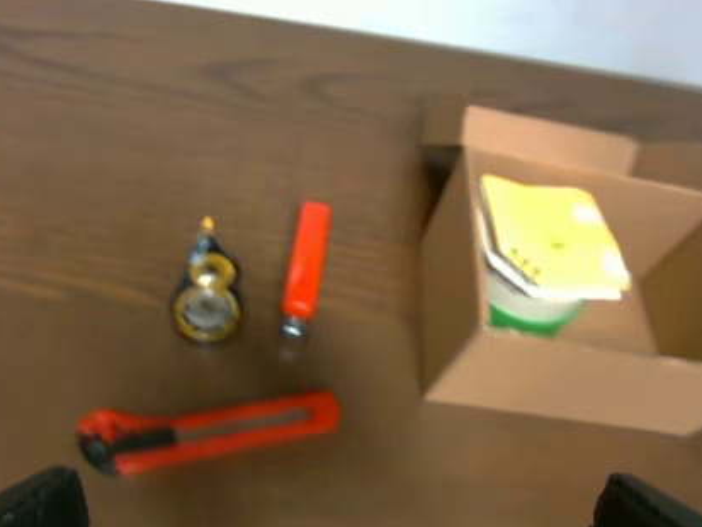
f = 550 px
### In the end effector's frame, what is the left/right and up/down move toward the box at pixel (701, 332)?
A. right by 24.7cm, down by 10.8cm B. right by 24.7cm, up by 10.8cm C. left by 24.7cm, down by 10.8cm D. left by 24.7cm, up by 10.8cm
A

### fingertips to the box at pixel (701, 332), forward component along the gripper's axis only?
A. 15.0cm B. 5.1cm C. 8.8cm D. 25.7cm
D

